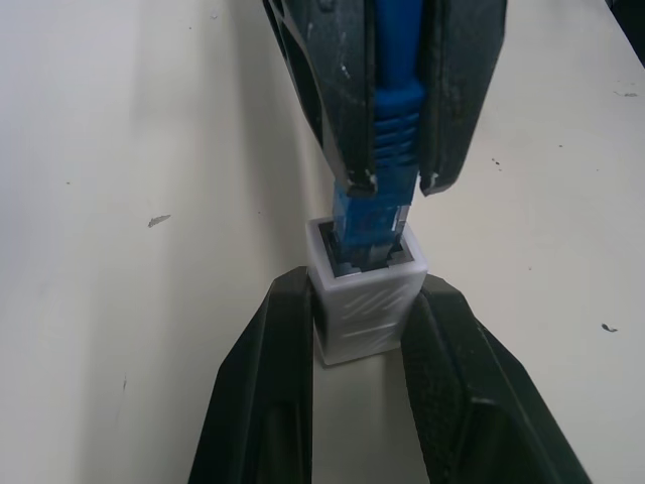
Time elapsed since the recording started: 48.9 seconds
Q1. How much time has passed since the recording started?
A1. 48.9 seconds

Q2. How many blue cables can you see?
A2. There is one blue cable.

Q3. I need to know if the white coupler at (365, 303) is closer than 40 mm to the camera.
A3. no

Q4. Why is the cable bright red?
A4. The cable is actually blue, not red.

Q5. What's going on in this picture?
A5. Dark gripper fingers hold a small pale block-shaped connector while another dark gripper holds a blue cable with its clear plug at the connector's opening, above a scuffed white surface.

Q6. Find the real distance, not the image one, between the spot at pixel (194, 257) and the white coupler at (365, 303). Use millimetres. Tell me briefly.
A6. 59 mm or so.

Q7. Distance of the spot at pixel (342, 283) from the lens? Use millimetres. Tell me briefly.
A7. Around 74 mm.

